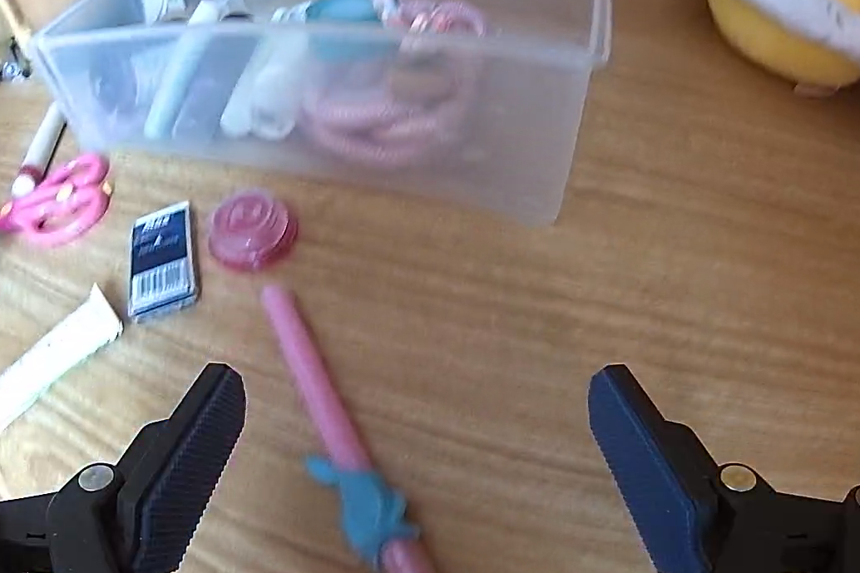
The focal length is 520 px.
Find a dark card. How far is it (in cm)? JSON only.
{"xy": [163, 262], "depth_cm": 18.0}
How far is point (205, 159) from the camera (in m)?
0.225
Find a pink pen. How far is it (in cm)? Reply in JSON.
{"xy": [374, 487], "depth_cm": 12.2}
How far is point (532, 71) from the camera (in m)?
0.136
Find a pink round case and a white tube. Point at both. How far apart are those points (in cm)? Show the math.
Pink round case: at (254, 228), depth ≈ 17.9 cm
White tube: at (37, 366), depth ≈ 14.8 cm
Gap across the image ≈ 9.6 cm
Depth gap = 17.9 − 14.8 = 3.1 cm
Distance = √(gap across the image² + depth gap²) = √(9.6² + 3.1²) = 10.1 cm
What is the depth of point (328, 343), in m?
0.161
